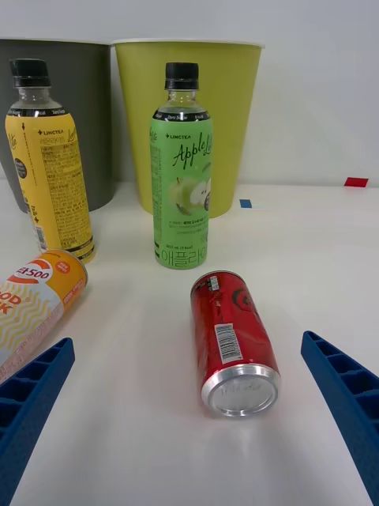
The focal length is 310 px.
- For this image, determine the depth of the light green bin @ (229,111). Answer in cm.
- 40.0 cm
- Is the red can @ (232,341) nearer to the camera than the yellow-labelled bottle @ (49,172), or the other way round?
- the red can
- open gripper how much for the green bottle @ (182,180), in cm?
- 6.1 cm
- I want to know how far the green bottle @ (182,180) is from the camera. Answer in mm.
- 303 mm
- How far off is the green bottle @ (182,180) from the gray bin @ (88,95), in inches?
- 8.4 in
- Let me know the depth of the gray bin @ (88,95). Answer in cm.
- 40.5 cm
